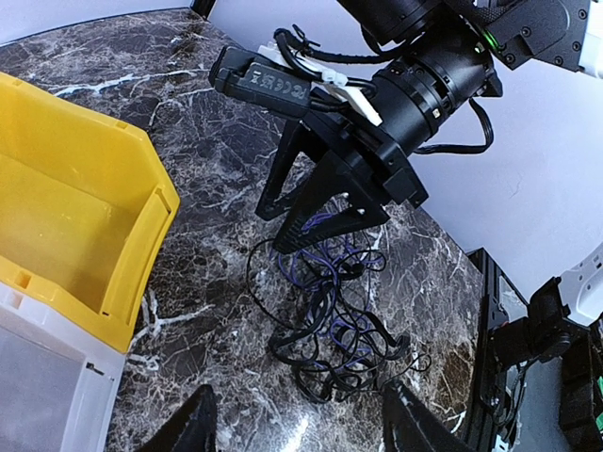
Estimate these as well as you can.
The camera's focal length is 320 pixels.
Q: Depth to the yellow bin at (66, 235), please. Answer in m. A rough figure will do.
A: 0.19 metres.
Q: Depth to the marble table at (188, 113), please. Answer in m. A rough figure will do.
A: 0.33 metres.
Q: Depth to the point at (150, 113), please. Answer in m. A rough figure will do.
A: 0.30 metres.
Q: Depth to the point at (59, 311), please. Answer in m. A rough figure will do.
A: 0.11 metres.
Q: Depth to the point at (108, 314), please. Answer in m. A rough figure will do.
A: 0.15 metres.
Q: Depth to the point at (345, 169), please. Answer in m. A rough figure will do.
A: 0.17 metres.
